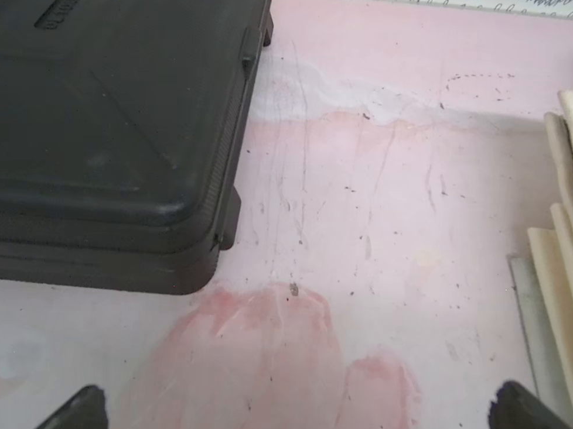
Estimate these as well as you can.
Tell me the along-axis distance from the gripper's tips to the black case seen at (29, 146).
69 mm
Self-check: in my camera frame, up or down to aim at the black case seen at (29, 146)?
up
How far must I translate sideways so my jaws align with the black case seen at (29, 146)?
left: 96 mm
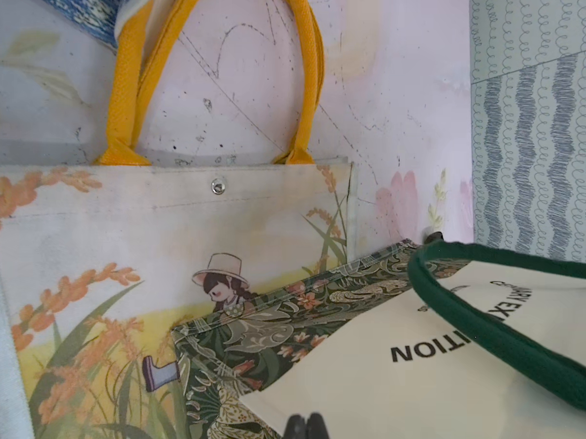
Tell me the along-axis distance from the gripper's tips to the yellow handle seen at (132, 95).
159 mm
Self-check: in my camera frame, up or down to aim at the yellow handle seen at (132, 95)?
up
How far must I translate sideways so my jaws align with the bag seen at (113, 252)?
left: 123 mm
